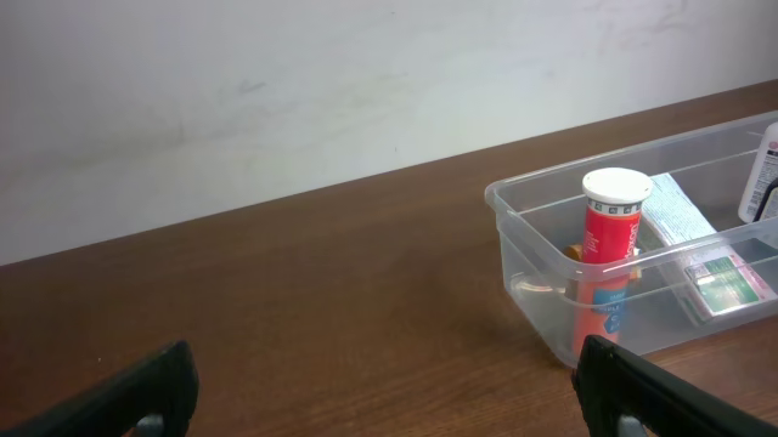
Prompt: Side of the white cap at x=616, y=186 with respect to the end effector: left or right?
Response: right

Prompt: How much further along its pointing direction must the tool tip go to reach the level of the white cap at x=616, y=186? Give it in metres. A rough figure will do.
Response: about 0.13 meters

